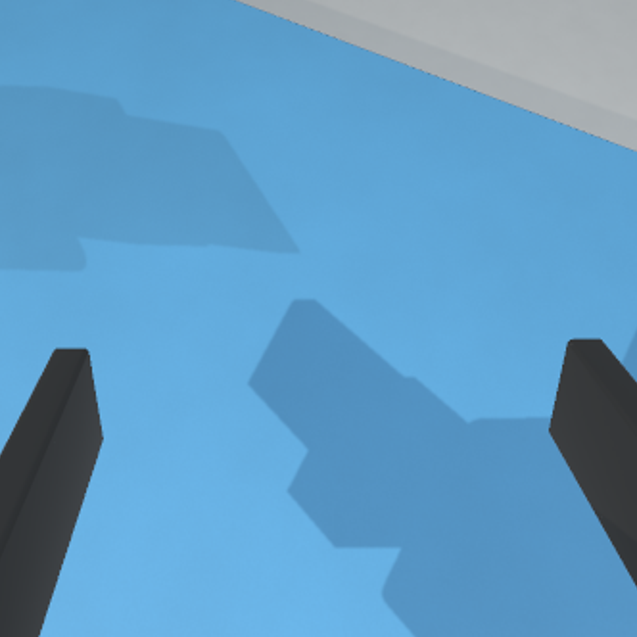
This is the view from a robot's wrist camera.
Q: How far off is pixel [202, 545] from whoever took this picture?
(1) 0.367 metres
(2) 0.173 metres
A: 2
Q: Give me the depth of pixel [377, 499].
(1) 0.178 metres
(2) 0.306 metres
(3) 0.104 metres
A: 1
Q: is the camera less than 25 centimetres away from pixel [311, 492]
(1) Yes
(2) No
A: 1
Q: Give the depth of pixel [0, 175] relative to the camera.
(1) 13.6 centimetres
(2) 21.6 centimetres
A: 2
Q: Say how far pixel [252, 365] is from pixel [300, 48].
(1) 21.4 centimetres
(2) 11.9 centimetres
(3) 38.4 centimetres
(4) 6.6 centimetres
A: 2
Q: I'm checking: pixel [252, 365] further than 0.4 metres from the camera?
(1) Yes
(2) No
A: 2
